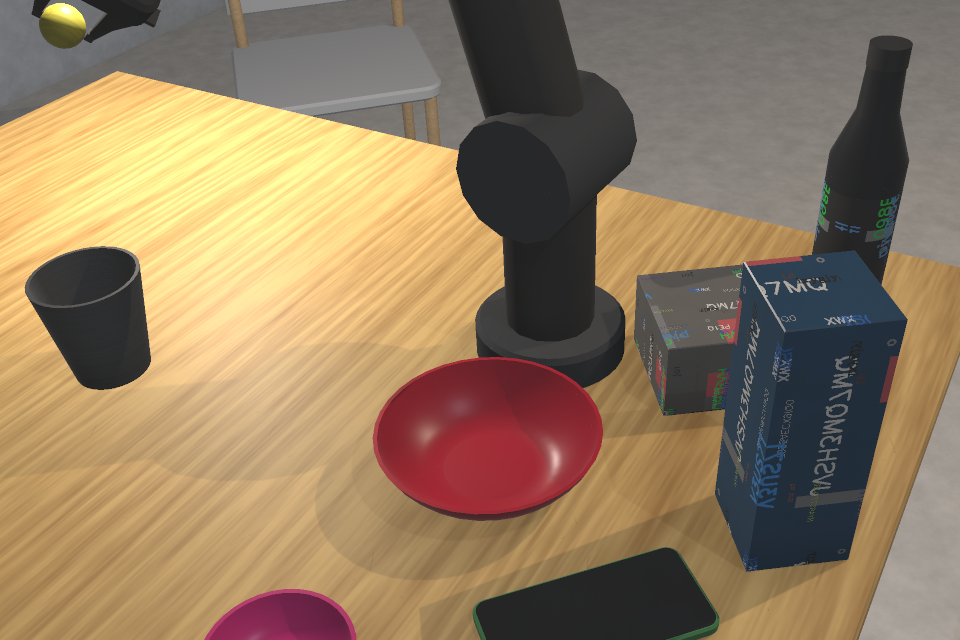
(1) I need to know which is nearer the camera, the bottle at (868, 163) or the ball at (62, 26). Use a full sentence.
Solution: For the bottle at (868, 163) versus the ball at (62, 26), closer to the camera is the bottle.
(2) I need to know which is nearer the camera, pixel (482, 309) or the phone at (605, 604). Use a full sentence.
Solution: For pixel (482, 309) versus the phone at (605, 604), closer to the camera is the phone at (605, 604).
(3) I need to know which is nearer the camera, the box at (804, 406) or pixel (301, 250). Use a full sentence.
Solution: For the box at (804, 406) versus pixel (301, 250), closer to the camera is the box at (804, 406).
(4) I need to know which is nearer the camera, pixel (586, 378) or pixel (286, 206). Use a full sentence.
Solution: For pixel (586, 378) versus pixel (286, 206), closer to the camera is pixel (586, 378).
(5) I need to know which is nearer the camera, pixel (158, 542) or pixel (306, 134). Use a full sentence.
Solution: For pixel (158, 542) versus pixel (306, 134), closer to the camera is pixel (158, 542).
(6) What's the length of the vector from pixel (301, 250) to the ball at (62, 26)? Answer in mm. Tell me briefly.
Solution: Straight-line distance, pixel (301, 250) to the ball at (62, 26): 312 mm.
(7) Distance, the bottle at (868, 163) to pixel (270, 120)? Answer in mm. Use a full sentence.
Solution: The vector from the bottle at (868, 163) to pixel (270, 120) has a length of 736 mm.
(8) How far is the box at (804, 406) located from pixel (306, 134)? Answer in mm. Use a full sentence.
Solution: The box at (804, 406) and pixel (306, 134) are 793 mm apart.
